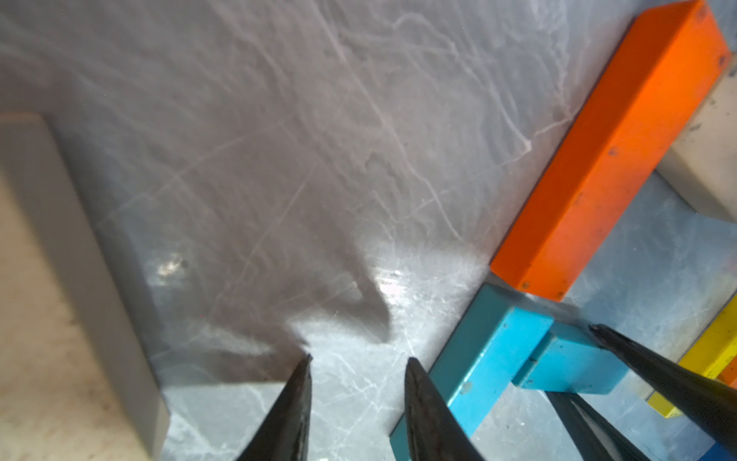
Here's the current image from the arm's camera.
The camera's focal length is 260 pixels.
Camera-to-spot at pixel <561, 91> range? Use a full sentence. Answer: In camera coordinates, the spot at pixel <561, 91> has a depth of 8.3cm.
Between the spot at pixel <637, 182> and the spot at pixel <290, 254>, what's the distance? Use a full sentence. Answer: Measured in 3D, the distance from the spot at pixel <637, 182> to the spot at pixel <290, 254> is 11.9cm.
Where along the depth axis is the grey marble tabletop at <279, 139>, counting from the camera? Use a full sentence. Answer: The grey marble tabletop at <279, 139> is at a depth of 6.4cm.
Please give distance of the spot at pixel <203, 265> from the grey marble tabletop at <279, 139>. Use a full sentence. Answer: Between the spot at pixel <203, 265> and the grey marble tabletop at <279, 139>, the distance is 3.8cm.
Between the spot at pixel <637, 182> and the spot at pixel <422, 42>, which is nearer the lens? Use a full sentence. Answer: In this photo, of the spot at pixel <422, 42> and the spot at pixel <637, 182>, the one closer to the camera is the spot at pixel <422, 42>.
Need depth of the spot at pixel <223, 223> from the camera. Use a full sentence. Answer: The camera sees the spot at pixel <223, 223> at a depth of 6.8cm.
What's the depth to the spot at pixel <203, 265>? Use a full sentence. Answer: The distance between the camera and the spot at pixel <203, 265> comes out to 7.0cm.
